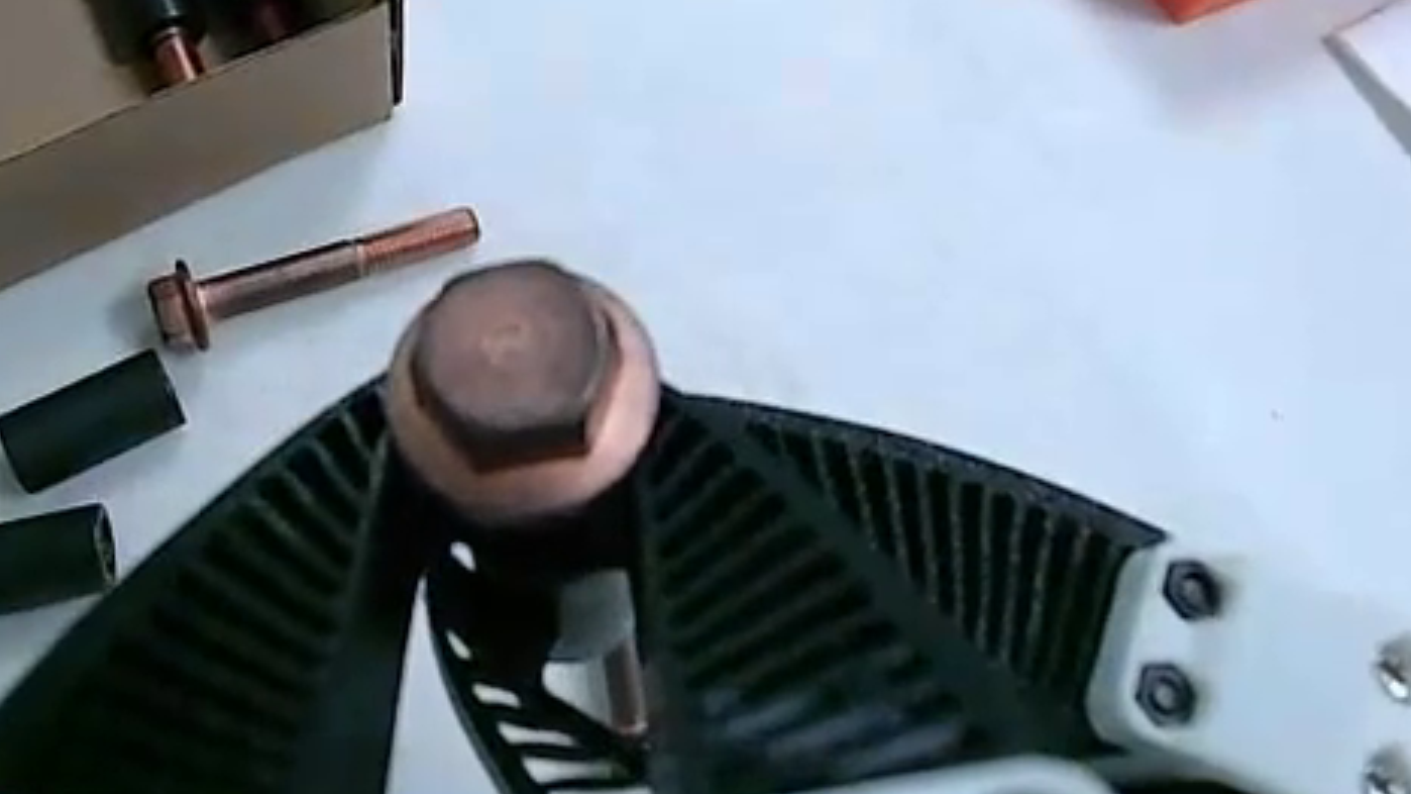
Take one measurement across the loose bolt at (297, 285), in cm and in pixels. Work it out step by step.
Real span ~ 6.4 cm
Endpoints: (154, 315), (436, 257)
Span in pixels = sqrt((436 - 154)**2 + (315 - 257)**2) = 288 px
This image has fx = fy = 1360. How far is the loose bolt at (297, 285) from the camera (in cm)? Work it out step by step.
Depth = focal length * real span / span in pixels = 1360 * 6.4 / 288 = 30.2 cm
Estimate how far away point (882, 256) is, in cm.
33.7
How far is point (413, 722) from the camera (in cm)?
28.0
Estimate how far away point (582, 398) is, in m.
0.111
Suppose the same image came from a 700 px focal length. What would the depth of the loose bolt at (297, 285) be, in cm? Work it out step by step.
Depth = focal length * real span / span in pixels = 700 * 6.4 / 288 = 15.6 cm
